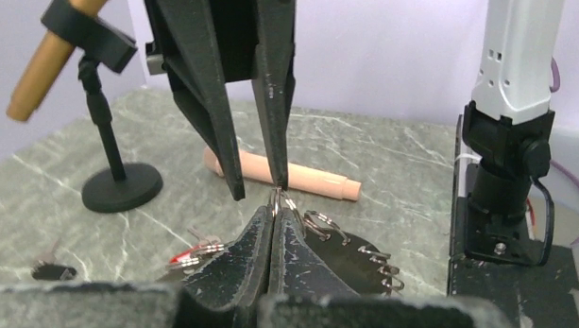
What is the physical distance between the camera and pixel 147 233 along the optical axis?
510 millimetres

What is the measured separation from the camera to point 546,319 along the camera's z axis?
0.377 meters

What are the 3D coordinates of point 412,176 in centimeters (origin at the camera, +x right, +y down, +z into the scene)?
(18.1, 1.8, 59.9)

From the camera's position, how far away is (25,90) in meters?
0.475

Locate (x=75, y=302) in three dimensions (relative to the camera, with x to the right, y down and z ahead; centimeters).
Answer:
(-1.8, 1.1, 3.4)

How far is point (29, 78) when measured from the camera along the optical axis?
0.471 meters

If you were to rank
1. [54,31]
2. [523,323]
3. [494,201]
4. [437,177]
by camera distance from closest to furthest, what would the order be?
1. [523,323]
2. [54,31]
3. [494,201]
4. [437,177]

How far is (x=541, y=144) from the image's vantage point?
1.374ft

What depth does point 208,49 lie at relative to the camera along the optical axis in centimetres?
16.2

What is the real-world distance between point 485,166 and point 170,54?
415 millimetres

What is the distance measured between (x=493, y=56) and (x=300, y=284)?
404 millimetres

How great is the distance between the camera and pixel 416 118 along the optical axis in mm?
799

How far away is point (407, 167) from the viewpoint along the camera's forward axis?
0.619 meters

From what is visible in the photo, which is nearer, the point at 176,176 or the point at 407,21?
the point at 176,176

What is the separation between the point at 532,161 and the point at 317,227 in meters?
0.246

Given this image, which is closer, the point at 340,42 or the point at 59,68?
the point at 59,68

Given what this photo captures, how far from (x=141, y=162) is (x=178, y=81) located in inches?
19.53

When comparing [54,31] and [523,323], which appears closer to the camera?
[523,323]

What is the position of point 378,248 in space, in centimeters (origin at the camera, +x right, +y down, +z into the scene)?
(10.4, 9.8, 47.4)

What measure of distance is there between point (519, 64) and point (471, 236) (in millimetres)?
198

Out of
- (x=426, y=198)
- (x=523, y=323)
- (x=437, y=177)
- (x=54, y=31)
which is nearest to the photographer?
(x=523, y=323)

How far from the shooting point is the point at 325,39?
0.776 meters

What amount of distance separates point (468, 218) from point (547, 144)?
0.125 metres
